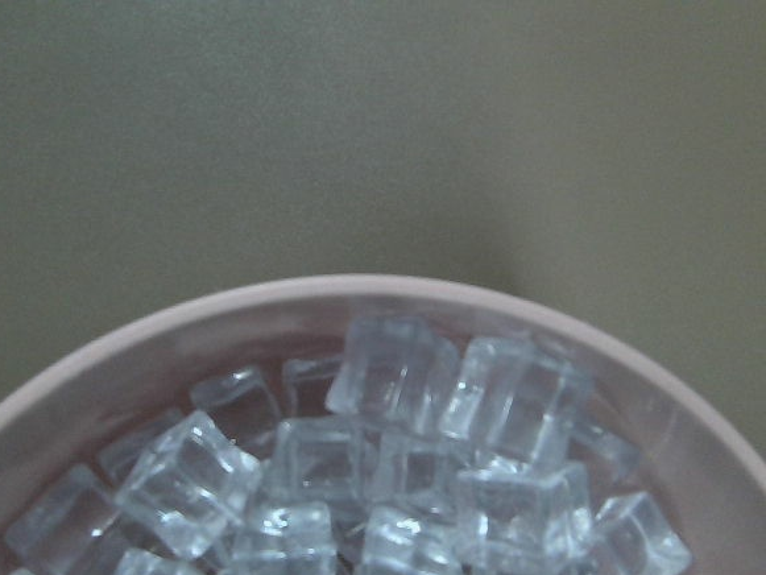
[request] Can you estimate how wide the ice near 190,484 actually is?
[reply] About 3.0 centimetres.
